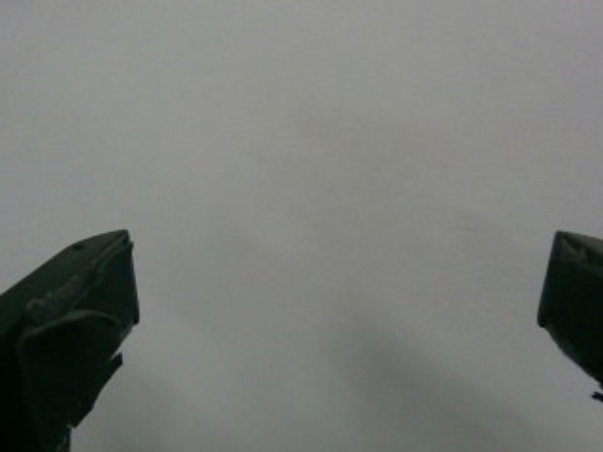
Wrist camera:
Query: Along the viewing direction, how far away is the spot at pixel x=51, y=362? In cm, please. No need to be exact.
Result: around 6 centimetres
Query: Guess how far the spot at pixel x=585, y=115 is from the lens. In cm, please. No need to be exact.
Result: around 19 centimetres
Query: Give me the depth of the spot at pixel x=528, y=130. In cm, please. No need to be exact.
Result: around 19 centimetres
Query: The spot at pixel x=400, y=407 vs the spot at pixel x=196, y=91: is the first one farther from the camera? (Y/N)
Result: N
